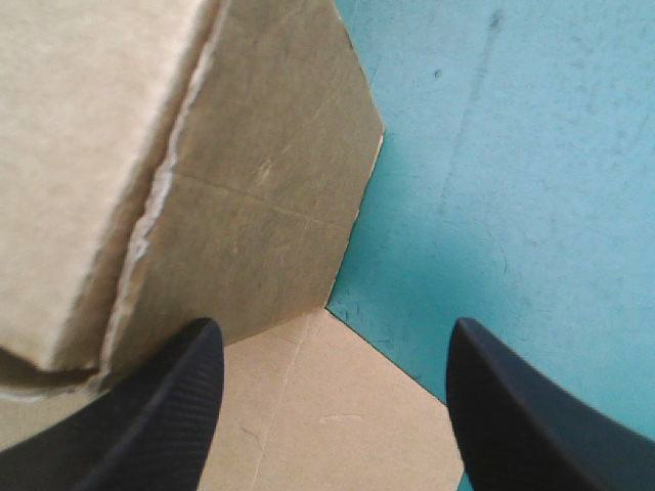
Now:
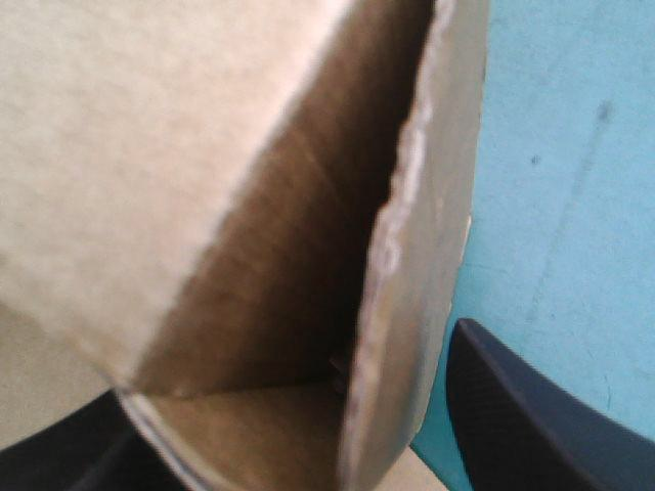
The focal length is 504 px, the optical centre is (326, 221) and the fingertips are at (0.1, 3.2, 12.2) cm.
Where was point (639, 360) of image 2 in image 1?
[527, 232]
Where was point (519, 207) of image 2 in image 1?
[426, 118]
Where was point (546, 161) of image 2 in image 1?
[446, 73]
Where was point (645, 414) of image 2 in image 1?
[534, 275]
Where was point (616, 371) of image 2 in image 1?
[510, 244]
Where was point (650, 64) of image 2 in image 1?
out of view
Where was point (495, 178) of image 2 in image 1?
[405, 94]
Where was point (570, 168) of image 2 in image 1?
[467, 77]
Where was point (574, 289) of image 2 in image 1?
[474, 183]
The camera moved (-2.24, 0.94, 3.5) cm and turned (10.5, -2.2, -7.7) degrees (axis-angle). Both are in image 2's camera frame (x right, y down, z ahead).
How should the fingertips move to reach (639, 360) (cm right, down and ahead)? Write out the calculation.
Same point in image 1: (527, 232)
Lens distortion: small
Without the rotation = (527, 232) rotated by (-10.5, 2.2, 7.7) degrees = (546, 356)
Parallax in x = 546 − 639 = -93 px
Pixels from centre = 546 − 326 = 220 px
Depth = (focal length × move right − pixels from centre × move ahead) / parallax = (504 × (-2.24) − 220 × 3.5) / (-93) = (-1128.96 − 770) / (-93) = -1898.96 / (-93) = 20.4 cm
Right of the camera ≈ 12.5 cm
Down from the camera ≈ 5.6 cm
From the fingertips = (right, down, depth) − fingertips = (12.5, 5.6, 20.4) − (0.1, 3.2, 12.2) = (12.4, 2.4, 8.2) cm
Between the fingers? no
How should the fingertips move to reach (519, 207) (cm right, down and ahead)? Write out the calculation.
Same point in image 1: (426, 118)
Lens distortion: small
Without the rotation = (426, 118) rotated by (-10.5, 2.2, 7.7) degrees = (451, 226)
Parallax in x = 451 − 519 = -68 px
Pixels from centre = 451 − 326 = 125 px
Depth = (focal length × move right − pixels from centre × move ahead) / parallax = (504 × (-2.24) − 125 × 3.5) / (-68) = (-1128.96 − 437.5) / (-68) = -1566.46 / (-68) = 23.0 cm
Right of the camera = (x − centre x) × depth / focal length = (519 − 326) × 23.0 / 504 = 8.8 cm
Down from the camera = (y − centre y) × depth / focal length = (207 − 221) × 23.0 / 504 = -0.6 cm
From the fingertips = (right, down, depth) − fingertips = (8.8, -0.6, 23.0) − (0.1, 3.2, 12.2) = (8.7, -3.8, 10.8) cm
Between the fingers? no
